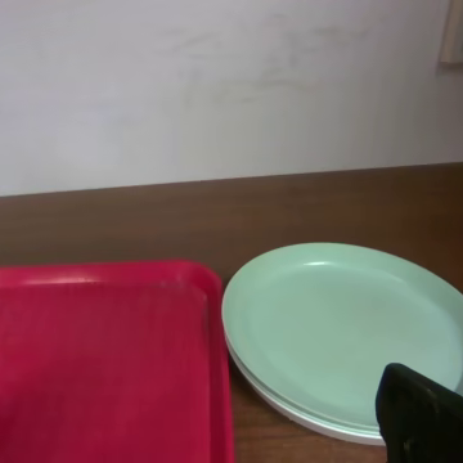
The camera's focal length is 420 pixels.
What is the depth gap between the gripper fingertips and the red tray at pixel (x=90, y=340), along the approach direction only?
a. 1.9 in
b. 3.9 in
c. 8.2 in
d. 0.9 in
c.
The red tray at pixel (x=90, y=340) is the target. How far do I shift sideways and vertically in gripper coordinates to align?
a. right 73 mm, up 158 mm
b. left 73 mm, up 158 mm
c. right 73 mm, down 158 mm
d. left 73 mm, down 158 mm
d.
